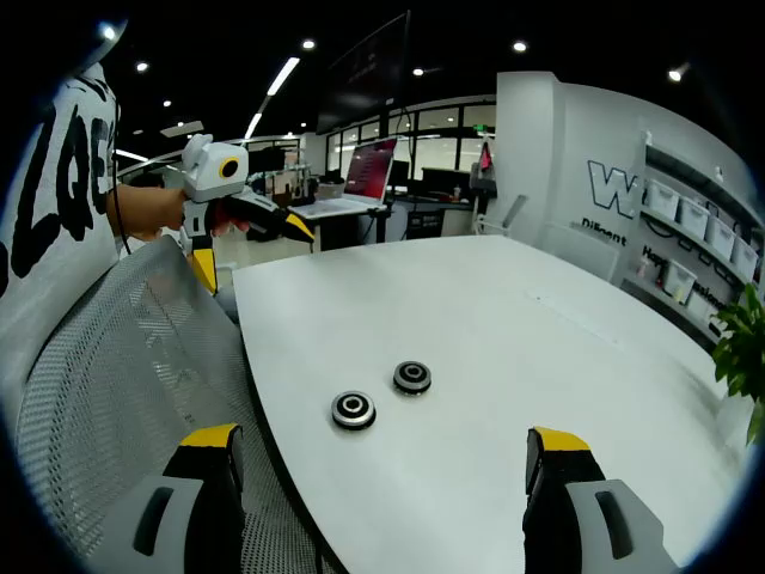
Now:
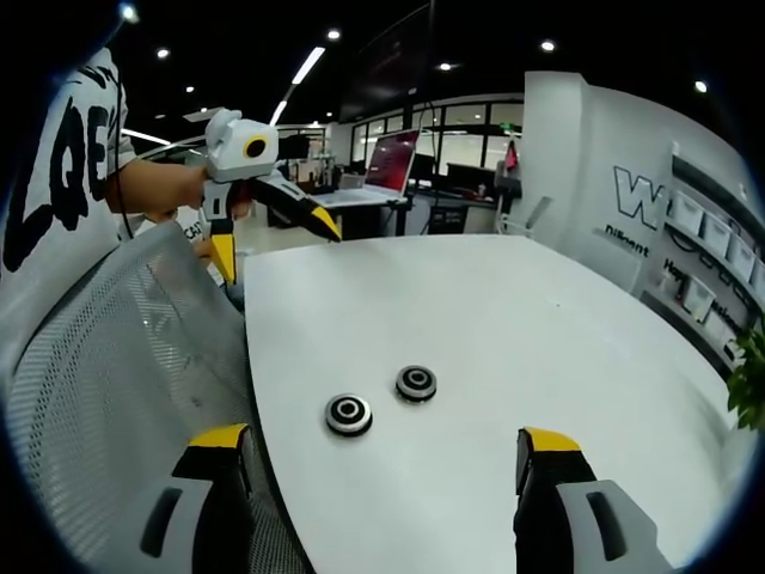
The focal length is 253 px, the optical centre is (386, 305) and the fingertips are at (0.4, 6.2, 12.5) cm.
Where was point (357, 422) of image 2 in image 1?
[362, 416]
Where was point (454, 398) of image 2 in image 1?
[450, 390]
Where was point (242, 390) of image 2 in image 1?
[237, 399]
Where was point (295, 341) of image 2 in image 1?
[293, 346]
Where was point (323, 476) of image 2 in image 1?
[335, 469]
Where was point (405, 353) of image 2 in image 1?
[398, 351]
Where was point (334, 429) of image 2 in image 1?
[340, 424]
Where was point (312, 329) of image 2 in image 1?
[308, 334]
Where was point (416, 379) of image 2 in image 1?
[412, 373]
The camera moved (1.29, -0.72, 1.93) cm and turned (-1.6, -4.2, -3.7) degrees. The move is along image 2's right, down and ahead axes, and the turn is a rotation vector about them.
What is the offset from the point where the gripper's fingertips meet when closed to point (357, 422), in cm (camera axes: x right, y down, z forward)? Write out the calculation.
Same point in image 1: (362, 416)
Lens distortion: small
Corrected for the turn = (362, 416) rotated by (1.6, 4.2, 3.7) degrees = (374, 406)
Disparity in x = 374 − 357 = 17 px
Pixels from centre = 374 − 386 = -12 px
Depth = (focal length × move right − pixels from centre × move ahead) ÷ disparity = (253 × 1.29 − (-12) × 1.93) ÷ 17 = (326.37 − (-23.16)) ÷ 17 = 349.53 ÷ 17 = 20.6 cm
Right of the camera ≈ -2.5 cm
Down from the camera ≈ 10.4 cm
Offset = (right, down, depth) − fingertips = (-2.5, 10.4, 20.6) − (0.4, 6.2, 12.5) = (-2.9, 4.2, 8.1) cm
Between the fingers? no
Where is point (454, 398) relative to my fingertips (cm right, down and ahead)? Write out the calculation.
Same point in image 1: (450, 390)
Lens distortion: too large to triangulate
Depth ≈ 25.7 cm
Right of the camera ≈ 7.5 cm
Down from the camera ≈ 10.3 cm
Offset = (right, down, depth) − fingertips = (7.5, 10.3, 25.7) − (0.4, 6.2, 12.5) = (7.1, 4.1, 13.2) cm
Between the fingers? no
